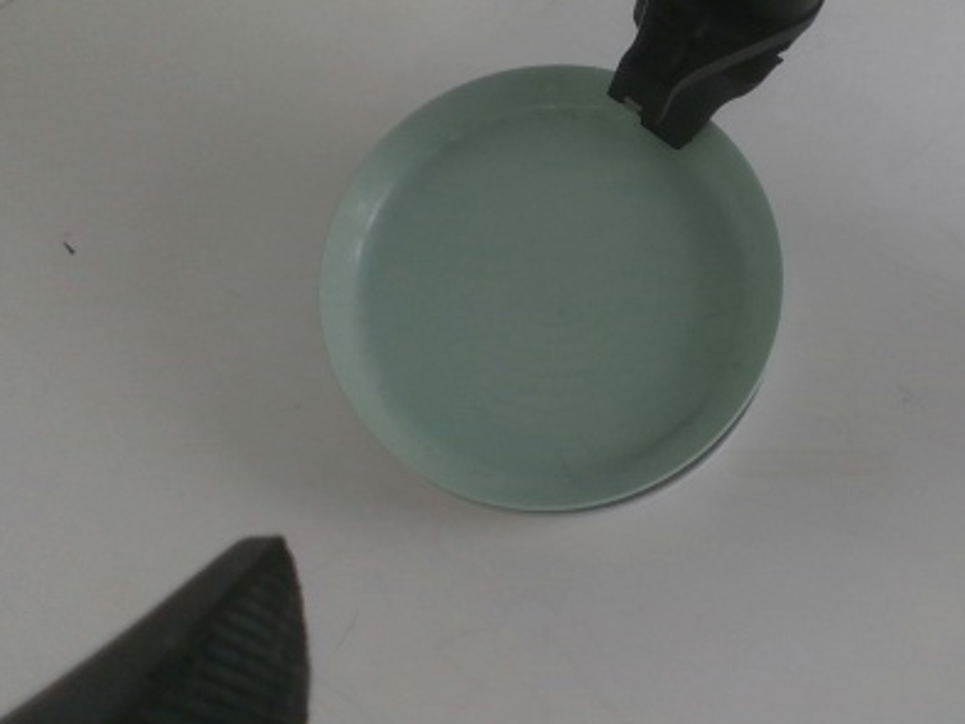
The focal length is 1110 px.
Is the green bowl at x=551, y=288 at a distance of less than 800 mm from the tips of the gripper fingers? yes
